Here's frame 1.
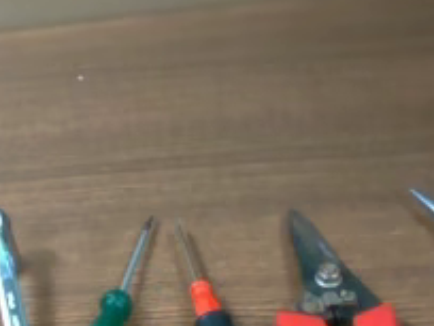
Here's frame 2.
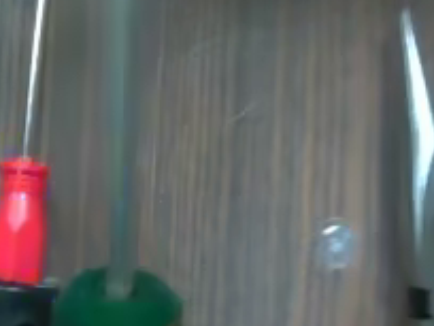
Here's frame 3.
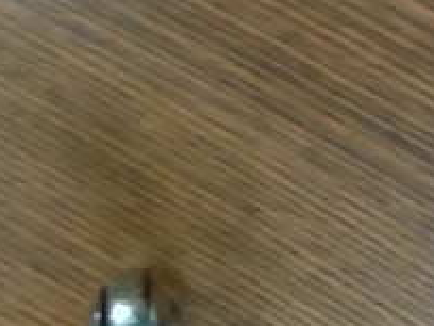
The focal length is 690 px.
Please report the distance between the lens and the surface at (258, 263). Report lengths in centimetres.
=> 15.1 centimeters
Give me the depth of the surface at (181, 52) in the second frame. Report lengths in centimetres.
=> 15.1 centimeters
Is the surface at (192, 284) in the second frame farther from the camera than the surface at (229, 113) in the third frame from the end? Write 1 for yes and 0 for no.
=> 0
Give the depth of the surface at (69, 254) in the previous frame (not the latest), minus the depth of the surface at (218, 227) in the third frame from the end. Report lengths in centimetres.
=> -23.3 centimeters
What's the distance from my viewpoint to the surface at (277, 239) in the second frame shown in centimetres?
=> 15.3 centimeters
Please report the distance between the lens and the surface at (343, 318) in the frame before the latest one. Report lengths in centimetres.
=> 15.5 centimeters
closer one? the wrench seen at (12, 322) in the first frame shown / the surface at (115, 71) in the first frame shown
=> the wrench seen at (12, 322) in the first frame shown
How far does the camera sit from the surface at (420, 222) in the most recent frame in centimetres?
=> 15.2 centimeters
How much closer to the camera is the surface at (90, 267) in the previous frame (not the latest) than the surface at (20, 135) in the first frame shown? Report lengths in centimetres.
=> 31.9 centimeters
